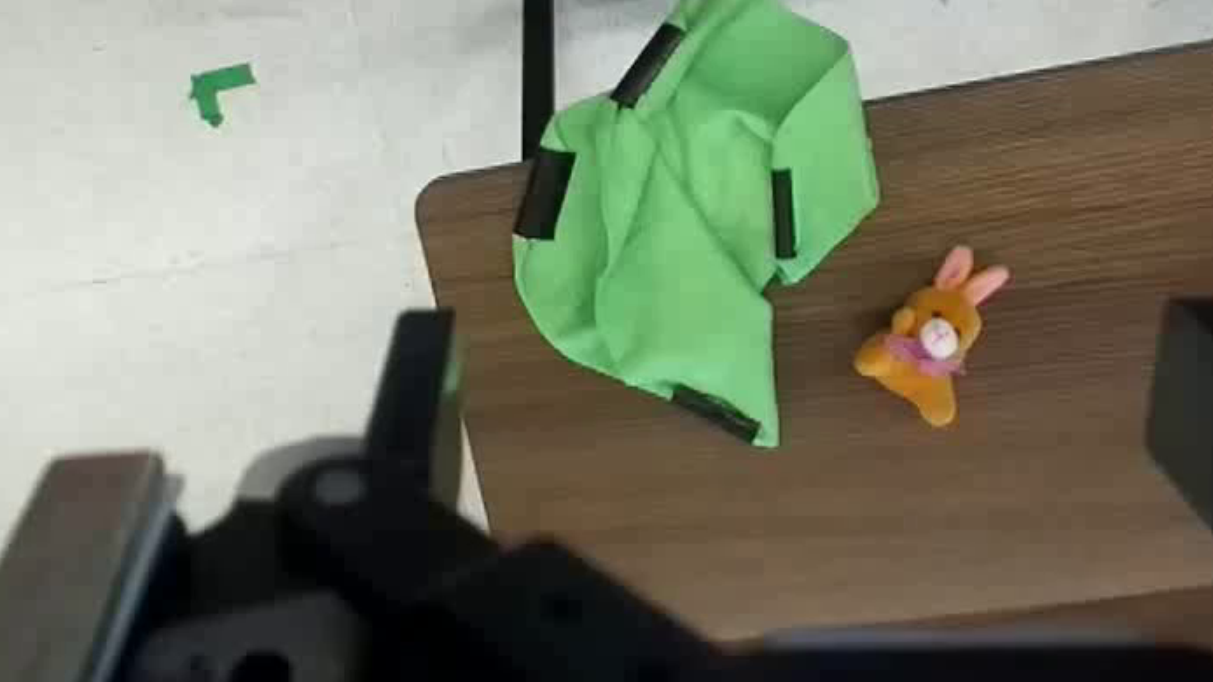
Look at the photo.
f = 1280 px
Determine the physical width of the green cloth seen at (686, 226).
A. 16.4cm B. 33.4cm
A

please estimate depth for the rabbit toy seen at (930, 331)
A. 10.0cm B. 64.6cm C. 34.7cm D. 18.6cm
B

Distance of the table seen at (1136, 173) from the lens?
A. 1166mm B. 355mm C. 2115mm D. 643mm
D

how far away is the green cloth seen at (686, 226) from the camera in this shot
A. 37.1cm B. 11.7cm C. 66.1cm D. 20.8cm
C

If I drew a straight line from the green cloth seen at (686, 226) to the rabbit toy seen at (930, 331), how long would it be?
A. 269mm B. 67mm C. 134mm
C

